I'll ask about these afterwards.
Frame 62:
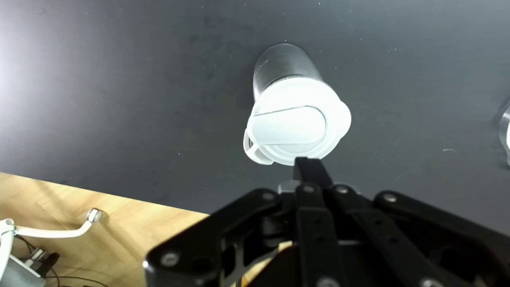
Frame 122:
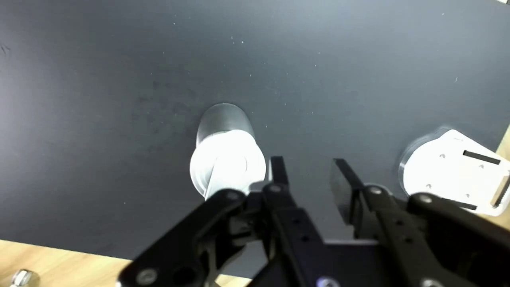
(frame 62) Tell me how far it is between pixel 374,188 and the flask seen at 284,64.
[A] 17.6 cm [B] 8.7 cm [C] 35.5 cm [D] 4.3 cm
C
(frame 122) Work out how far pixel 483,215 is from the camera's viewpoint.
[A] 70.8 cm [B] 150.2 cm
A
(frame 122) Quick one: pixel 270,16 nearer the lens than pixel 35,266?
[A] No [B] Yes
B
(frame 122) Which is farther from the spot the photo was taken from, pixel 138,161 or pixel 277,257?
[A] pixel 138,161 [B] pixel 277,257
A
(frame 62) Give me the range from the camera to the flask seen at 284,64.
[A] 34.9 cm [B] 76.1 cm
A
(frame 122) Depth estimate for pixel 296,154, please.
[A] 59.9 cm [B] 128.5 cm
A
